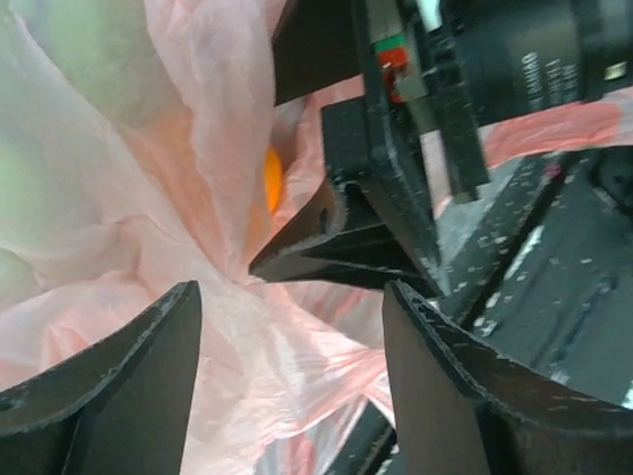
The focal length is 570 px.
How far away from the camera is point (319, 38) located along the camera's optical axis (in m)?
0.241

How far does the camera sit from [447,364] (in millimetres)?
91

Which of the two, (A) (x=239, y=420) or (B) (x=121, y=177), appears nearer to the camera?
(B) (x=121, y=177)

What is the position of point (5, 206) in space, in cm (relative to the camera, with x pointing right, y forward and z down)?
(-11.6, 20.8, -1.2)

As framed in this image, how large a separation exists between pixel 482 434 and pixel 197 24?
17.5 centimetres

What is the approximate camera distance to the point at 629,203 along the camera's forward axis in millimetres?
393

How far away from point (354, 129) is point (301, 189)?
17.0 cm

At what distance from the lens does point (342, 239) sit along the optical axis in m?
0.199

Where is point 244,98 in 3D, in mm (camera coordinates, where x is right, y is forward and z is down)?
(-26, 202, -50)

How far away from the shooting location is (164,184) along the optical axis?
0.207 m

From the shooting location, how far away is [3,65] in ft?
0.725

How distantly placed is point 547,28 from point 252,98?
0.322ft

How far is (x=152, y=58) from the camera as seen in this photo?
0.754 ft

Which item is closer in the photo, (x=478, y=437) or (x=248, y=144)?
(x=478, y=437)

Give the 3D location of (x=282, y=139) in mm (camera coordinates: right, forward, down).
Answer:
(-19, 316, -55)

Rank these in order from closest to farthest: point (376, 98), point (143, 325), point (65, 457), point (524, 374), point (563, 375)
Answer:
point (65, 457) → point (524, 374) → point (143, 325) → point (376, 98) → point (563, 375)

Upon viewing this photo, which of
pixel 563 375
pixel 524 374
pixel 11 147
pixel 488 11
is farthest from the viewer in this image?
pixel 563 375

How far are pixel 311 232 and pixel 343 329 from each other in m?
0.146

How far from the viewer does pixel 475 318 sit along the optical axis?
1.172 ft

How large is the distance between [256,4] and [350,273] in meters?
0.106

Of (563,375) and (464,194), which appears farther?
(563,375)

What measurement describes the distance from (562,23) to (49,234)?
0.592 feet

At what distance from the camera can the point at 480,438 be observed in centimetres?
7.1
